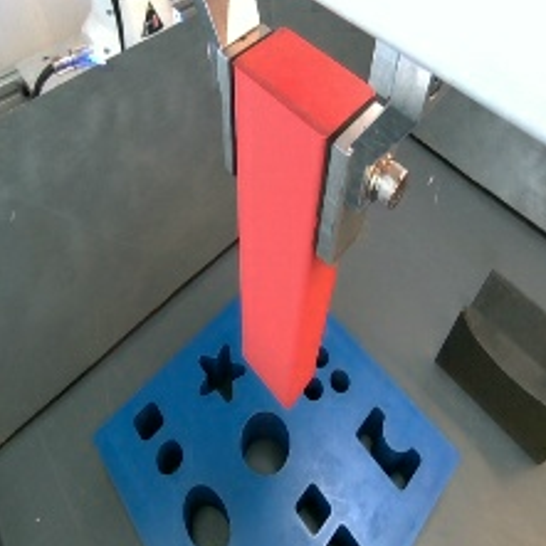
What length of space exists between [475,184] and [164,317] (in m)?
0.462

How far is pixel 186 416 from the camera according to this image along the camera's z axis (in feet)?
1.126

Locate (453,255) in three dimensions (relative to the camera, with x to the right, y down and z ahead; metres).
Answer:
(0.233, -0.017, 0.504)

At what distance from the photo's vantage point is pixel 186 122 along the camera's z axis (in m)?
0.458

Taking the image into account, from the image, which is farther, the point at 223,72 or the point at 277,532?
the point at 277,532

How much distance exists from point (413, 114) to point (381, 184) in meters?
0.020

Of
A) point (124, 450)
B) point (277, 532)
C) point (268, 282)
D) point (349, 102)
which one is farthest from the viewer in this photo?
point (124, 450)

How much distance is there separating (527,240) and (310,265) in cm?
49.3

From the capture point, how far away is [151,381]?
35.8 cm

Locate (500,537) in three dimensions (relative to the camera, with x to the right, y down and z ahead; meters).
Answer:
(0.204, 0.178, 0.349)

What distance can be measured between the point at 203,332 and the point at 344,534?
0.186 m

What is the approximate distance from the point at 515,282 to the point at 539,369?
93 millimetres

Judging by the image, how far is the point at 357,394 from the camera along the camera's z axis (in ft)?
1.174

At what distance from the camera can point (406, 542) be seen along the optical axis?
30.1cm

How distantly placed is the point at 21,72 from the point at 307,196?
75.5cm

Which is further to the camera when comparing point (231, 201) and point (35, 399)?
point (231, 201)

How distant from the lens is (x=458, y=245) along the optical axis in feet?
1.683

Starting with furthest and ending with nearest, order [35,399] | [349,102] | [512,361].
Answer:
[512,361] > [35,399] > [349,102]

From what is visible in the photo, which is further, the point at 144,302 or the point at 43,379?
the point at 144,302

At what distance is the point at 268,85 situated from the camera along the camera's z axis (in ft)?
0.404

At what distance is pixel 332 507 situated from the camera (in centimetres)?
31.1

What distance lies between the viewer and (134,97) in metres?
0.423

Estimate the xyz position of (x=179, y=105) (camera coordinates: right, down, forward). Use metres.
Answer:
(-0.110, -0.148, 0.451)
